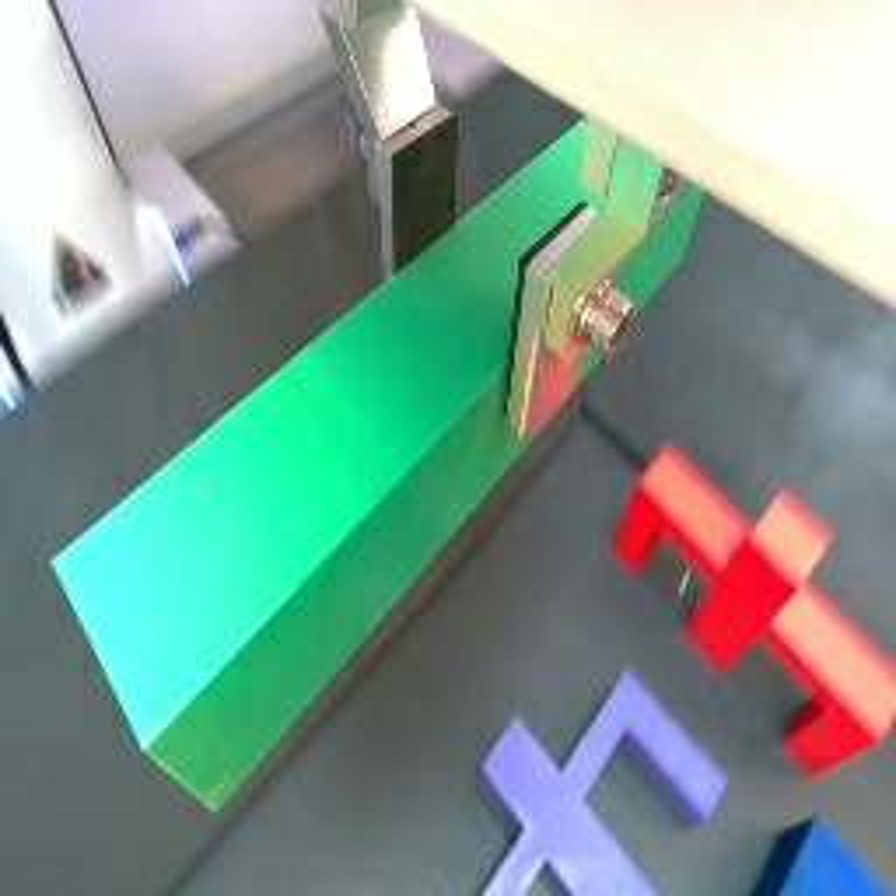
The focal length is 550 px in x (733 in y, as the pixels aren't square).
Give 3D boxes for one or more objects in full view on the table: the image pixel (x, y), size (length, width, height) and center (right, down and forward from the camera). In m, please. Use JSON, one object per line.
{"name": "red plastic block", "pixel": [789, 540], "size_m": [0.036, 0.032, 0.101], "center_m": [0.180, 0.066, 0.330]}

